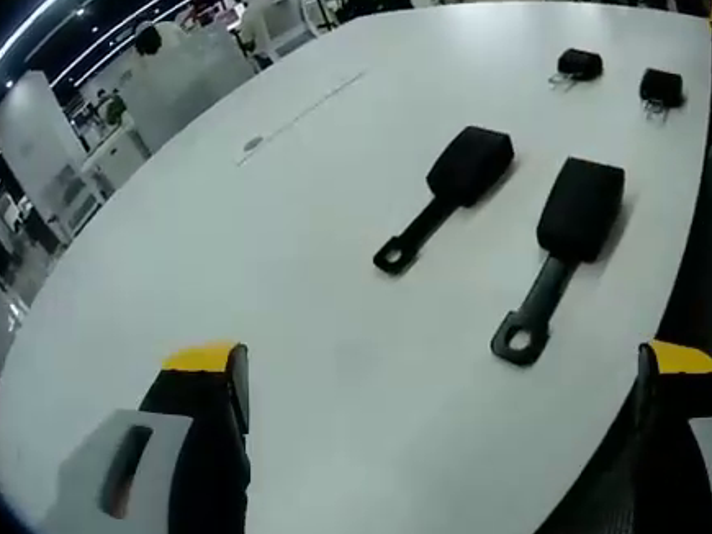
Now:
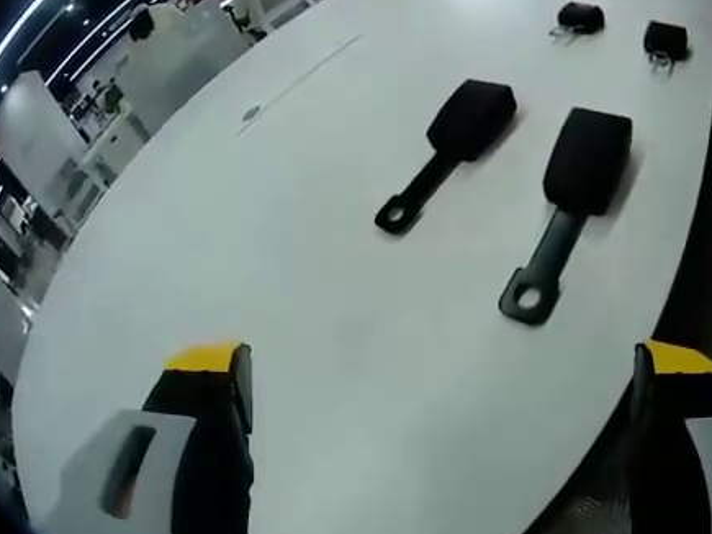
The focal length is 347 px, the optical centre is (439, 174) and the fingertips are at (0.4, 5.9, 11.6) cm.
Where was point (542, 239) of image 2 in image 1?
[534, 284]
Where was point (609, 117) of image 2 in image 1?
[603, 167]
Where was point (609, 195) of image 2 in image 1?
[600, 243]
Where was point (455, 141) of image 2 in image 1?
[454, 187]
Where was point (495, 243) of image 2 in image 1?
[488, 287]
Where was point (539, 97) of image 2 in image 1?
[536, 145]
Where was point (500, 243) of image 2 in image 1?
[493, 287]
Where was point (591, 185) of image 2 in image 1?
[582, 233]
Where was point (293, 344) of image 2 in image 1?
[288, 368]
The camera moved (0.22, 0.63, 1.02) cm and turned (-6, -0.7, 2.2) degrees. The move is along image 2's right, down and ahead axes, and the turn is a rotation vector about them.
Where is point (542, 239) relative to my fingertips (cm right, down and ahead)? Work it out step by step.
Match in image 1: (534, 284)
Lens distortion: small
Without the rotation = (534, 284) rotated by (6, 0.7, -2.2) degrees = (539, 242)
Disparity in x = 539 - 542 = -3 px, too small to triangulate
Depth ≈ 21.0 cm
Right of the camera ≈ 6.5 cm
Down from the camera ≈ 4.2 cm
From the fingertips = (right, down, depth) - fingertips = (6.5, 4.2, 21.0) - (0.4, 5.9, 11.6) = (6.1, -1.7, 9.4) cm
If I closed now, would that point be between the fingertips? no
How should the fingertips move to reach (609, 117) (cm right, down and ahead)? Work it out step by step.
Match in image 1: (603, 167)
Lens distortion: too large to triangulate
Depth ≈ 22.4 cm
Right of the camera ≈ 12.2 cm
Down from the camera ≈ -4.1 cm
From the fingertips = (right, down, depth) - fingertips = (12.2, -4.1, 22.4) - (0.4, 5.9, 11.6) = (11.8, -10.0, 10.8) cm
If I closed now, would that point be between the fingertips? no
